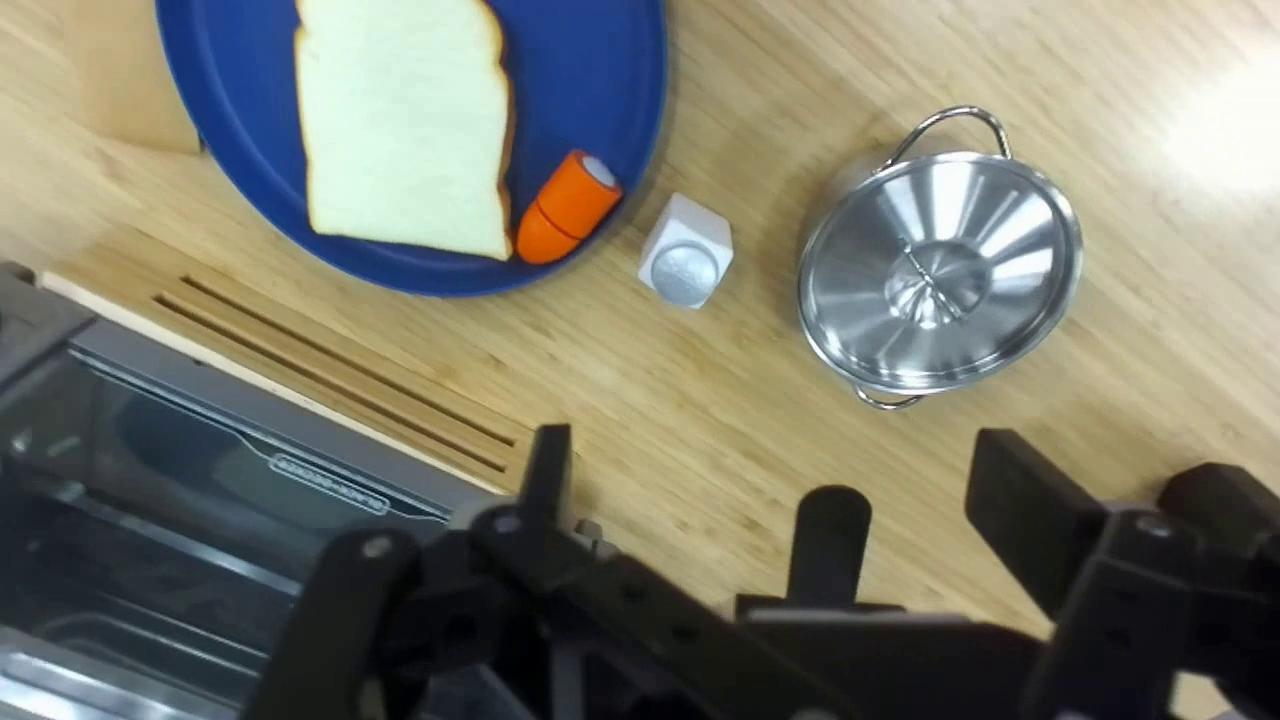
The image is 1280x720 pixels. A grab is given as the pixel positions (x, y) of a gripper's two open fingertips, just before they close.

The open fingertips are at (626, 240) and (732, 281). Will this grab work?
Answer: Yes

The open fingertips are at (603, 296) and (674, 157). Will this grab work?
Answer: No

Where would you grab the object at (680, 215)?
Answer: [[634, 227], [731, 277]]

